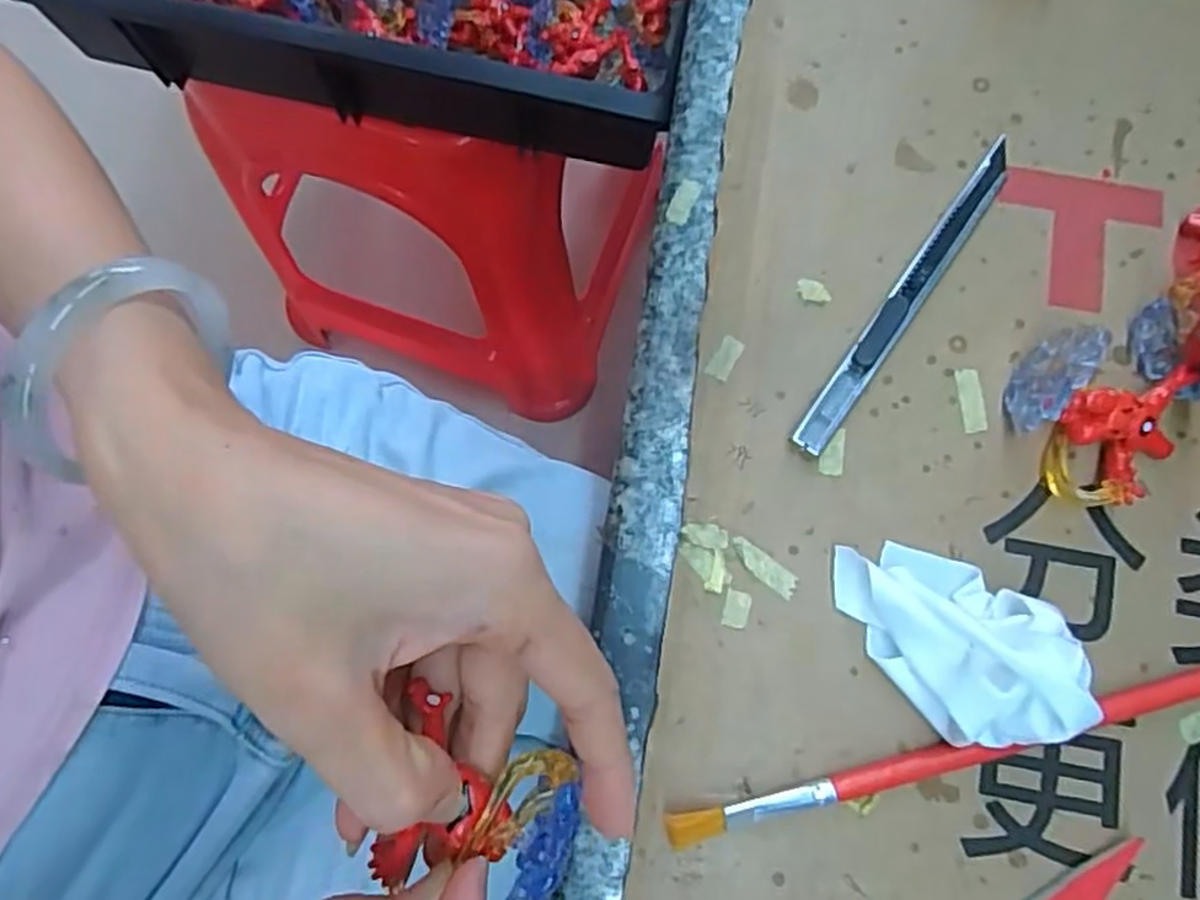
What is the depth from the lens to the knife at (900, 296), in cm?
27.1
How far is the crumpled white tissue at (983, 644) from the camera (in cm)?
23.3
